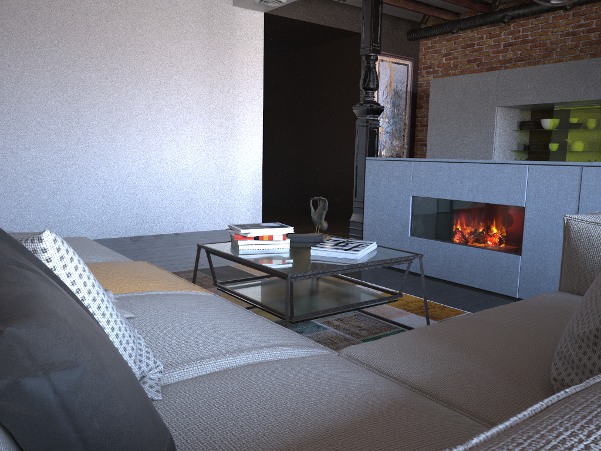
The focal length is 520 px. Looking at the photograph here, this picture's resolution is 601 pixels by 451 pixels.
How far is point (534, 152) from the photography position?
613 cm

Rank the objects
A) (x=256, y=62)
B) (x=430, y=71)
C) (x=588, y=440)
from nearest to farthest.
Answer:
1. (x=588, y=440)
2. (x=256, y=62)
3. (x=430, y=71)

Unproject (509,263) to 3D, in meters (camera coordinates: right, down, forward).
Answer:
(1.28, 0.21, 3.19)

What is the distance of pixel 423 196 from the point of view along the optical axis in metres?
3.69

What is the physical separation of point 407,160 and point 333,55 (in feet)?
12.8

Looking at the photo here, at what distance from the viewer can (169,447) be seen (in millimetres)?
691

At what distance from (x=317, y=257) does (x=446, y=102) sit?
4.61 meters

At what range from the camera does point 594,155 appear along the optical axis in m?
5.25

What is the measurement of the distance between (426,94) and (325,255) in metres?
5.67

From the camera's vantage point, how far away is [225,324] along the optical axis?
134 centimetres

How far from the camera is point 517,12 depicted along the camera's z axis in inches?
232

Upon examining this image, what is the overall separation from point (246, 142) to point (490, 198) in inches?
129

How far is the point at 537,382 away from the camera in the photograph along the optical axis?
1.08 meters

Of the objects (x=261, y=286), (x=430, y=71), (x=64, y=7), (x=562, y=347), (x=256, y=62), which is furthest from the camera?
(x=430, y=71)

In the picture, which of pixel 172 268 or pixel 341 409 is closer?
pixel 341 409

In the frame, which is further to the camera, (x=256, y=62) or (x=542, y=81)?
(x=256, y=62)

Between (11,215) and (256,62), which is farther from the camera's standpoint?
(256,62)

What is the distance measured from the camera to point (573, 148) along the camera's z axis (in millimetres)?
5407

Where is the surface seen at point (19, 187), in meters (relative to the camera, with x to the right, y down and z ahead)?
(-2.48, -0.37, 4.58)

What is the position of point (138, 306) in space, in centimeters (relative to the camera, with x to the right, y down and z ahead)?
(-45, 21, 143)

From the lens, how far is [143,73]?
5.10 meters

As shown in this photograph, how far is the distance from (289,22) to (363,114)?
2.50 m

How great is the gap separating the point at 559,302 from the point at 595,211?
1292 mm
